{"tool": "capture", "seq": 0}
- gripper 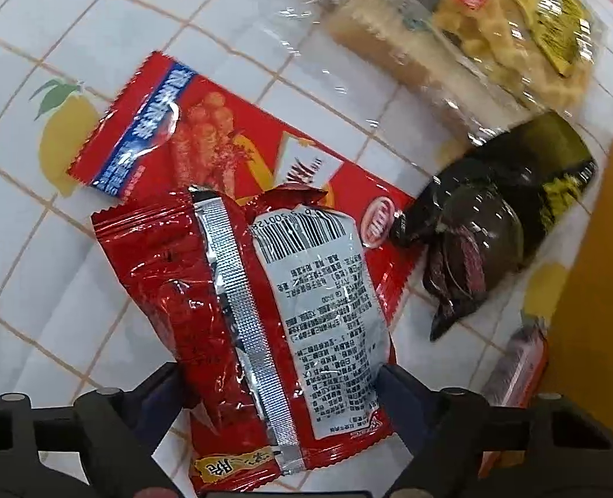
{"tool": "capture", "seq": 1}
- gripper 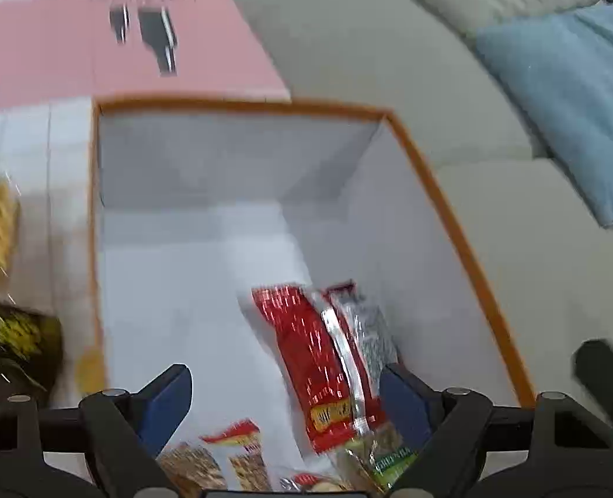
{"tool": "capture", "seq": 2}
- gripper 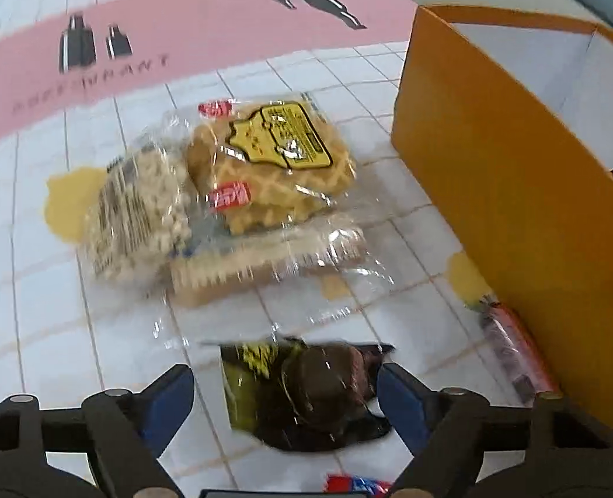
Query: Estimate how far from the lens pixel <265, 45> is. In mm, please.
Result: ~410 millimeters
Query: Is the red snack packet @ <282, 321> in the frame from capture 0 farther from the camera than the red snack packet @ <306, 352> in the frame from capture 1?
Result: No
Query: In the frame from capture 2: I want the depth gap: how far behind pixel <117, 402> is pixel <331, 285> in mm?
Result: ~152 millimeters
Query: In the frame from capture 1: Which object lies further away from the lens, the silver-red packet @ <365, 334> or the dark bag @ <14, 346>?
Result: The silver-red packet
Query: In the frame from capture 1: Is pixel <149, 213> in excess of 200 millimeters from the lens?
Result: Yes
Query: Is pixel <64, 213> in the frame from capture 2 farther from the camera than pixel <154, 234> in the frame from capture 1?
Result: No
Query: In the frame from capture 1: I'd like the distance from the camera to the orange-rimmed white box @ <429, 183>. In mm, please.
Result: ~289 millimeters
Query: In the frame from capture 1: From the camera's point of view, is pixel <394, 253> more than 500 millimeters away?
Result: No
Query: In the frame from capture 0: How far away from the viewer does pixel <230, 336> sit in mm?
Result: ~116 millimeters
